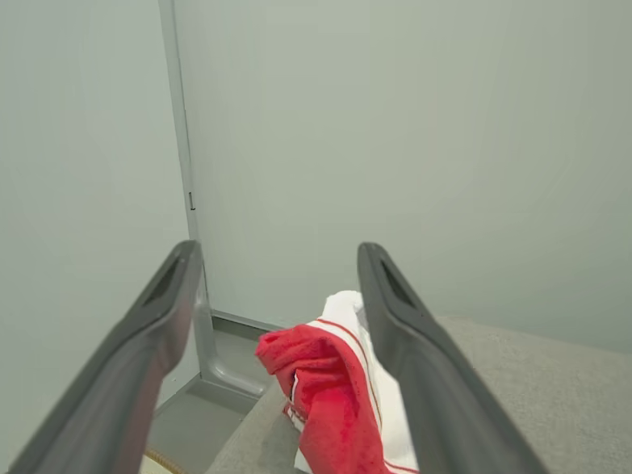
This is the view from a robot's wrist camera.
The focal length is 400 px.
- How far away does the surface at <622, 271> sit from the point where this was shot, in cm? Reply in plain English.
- Measured from the camera, the surface at <622, 271> is 67.0 centimeters away.
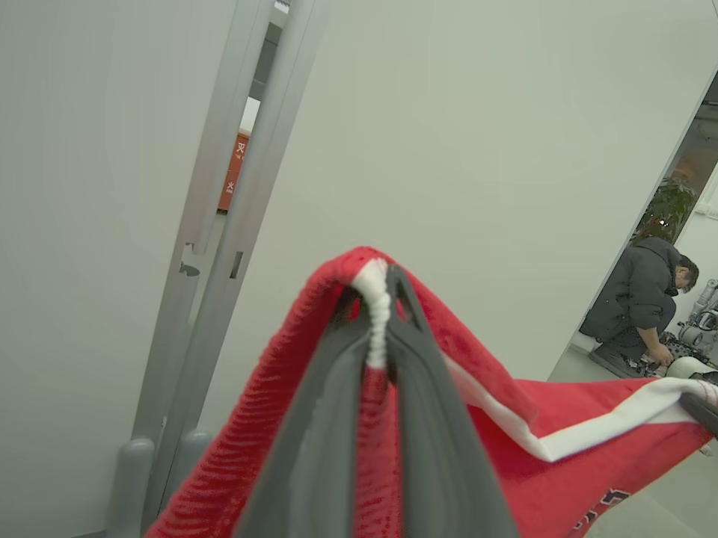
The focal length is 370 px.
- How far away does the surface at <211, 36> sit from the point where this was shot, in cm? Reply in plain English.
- Measured from the camera, the surface at <211, 36> is 32.0 centimeters away.
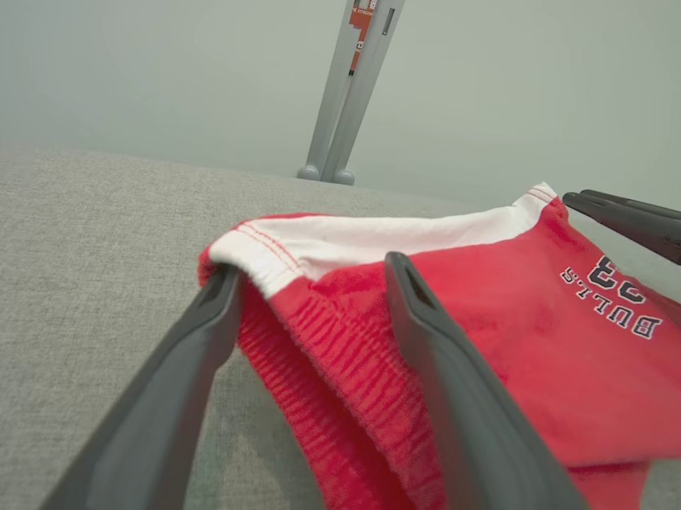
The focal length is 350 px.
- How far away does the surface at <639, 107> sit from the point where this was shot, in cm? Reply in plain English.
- Measured from the camera, the surface at <639, 107> is 69.6 centimeters away.
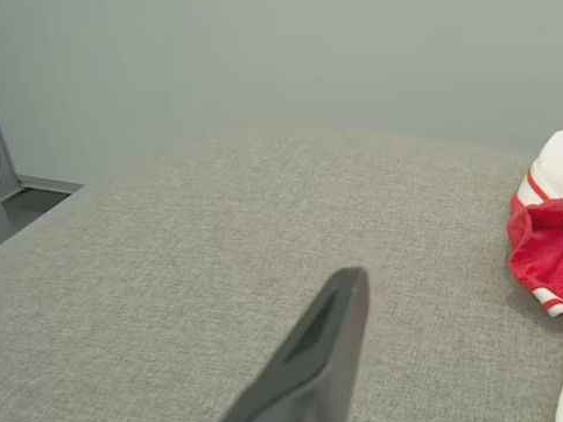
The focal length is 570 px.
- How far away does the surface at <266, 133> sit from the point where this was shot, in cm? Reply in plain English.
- Measured from the camera, the surface at <266, 133> is 47.4 centimeters away.
